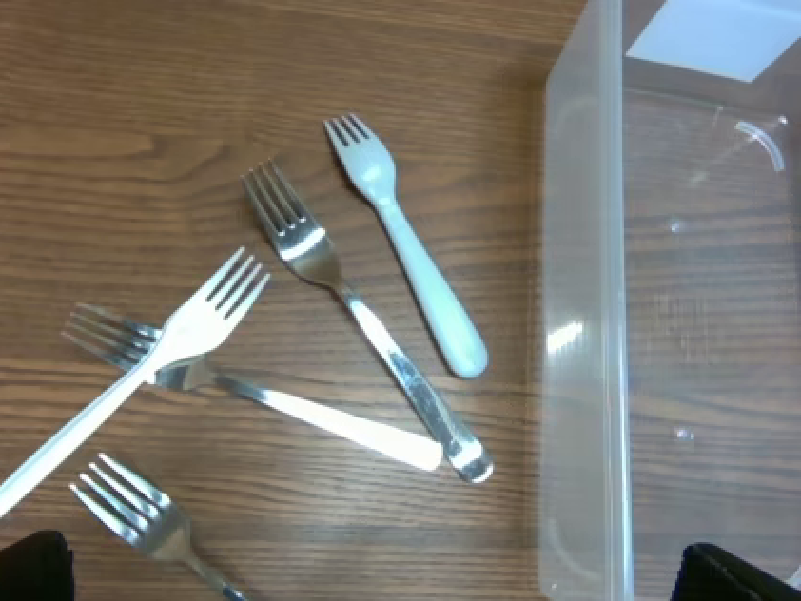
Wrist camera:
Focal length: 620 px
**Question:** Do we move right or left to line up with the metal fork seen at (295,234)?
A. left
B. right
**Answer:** A. left

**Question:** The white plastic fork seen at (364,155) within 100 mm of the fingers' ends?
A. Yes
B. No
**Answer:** B. No

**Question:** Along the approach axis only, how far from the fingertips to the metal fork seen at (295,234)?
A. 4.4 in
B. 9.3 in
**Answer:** B. 9.3 in

